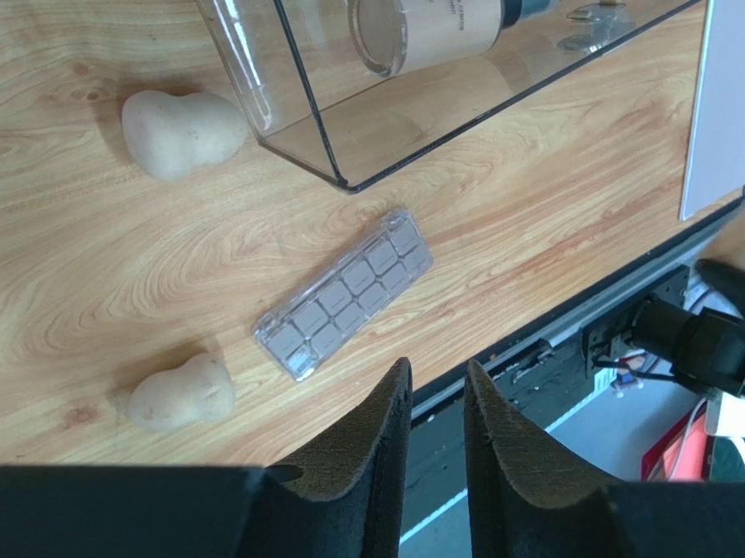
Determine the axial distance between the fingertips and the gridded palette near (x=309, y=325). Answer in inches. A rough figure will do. The axial distance from the jaws to the gridded palette near (x=309, y=325) is 5 inches.
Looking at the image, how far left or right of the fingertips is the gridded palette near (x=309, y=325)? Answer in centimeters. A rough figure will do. Seen from the wrist camera, the gridded palette near (x=309, y=325) is offset from the fingertips by 8 centimeters to the left.
